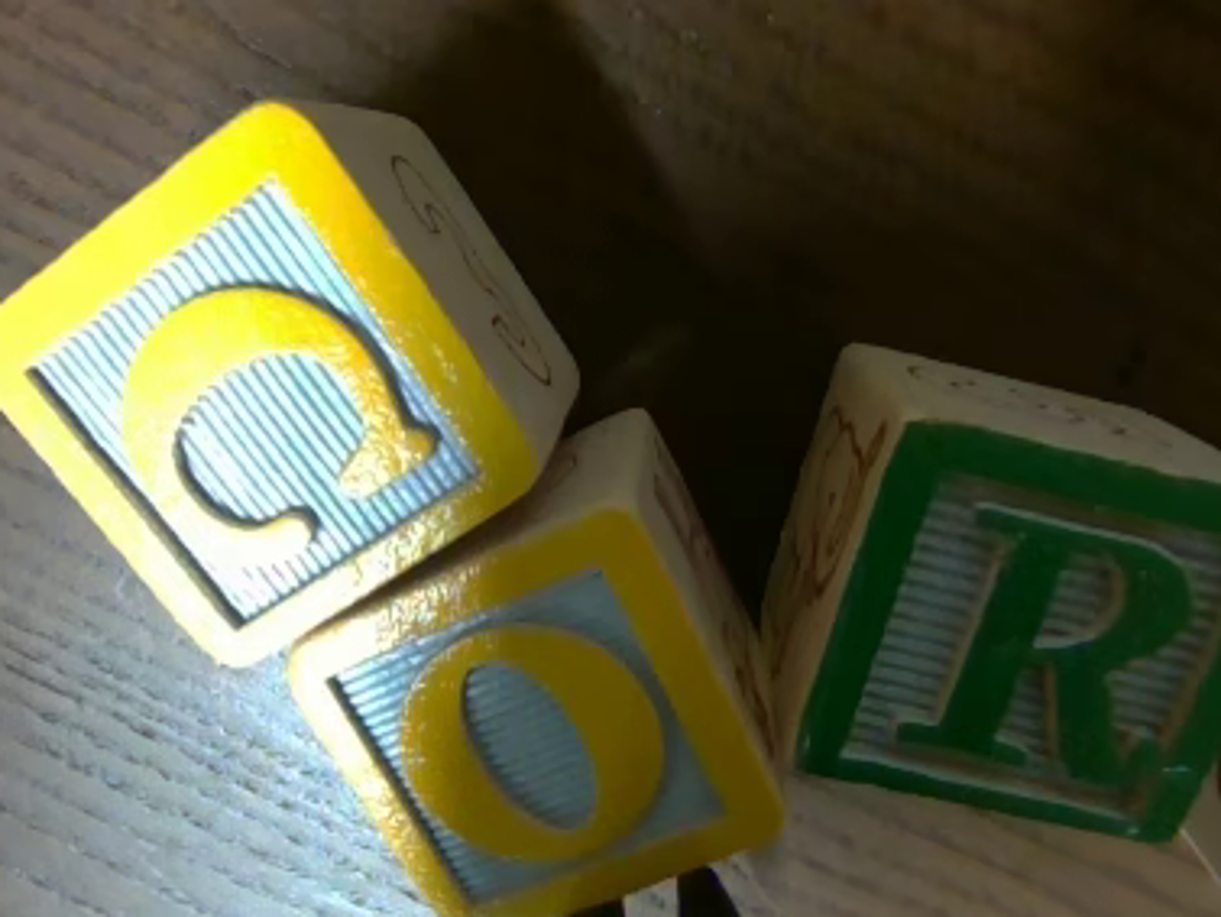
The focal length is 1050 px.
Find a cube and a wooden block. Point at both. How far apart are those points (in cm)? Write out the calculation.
Cube: pixel (532, 695), depth ~ 7.6 cm
Wooden block: pixel (280, 371), depth ~ 7.0 cm
Offset across the image ~ 2.7 cm
Depth offset = 7.6 - 7.0 = 0.6 cm
Total distance = sqrt(offset across the image**2 + depth offset**2) = sqrt(2.7**2 + 0.6**2) = 2.8 cm
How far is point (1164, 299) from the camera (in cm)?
9.3
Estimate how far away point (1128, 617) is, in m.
0.07
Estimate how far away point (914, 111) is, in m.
0.09
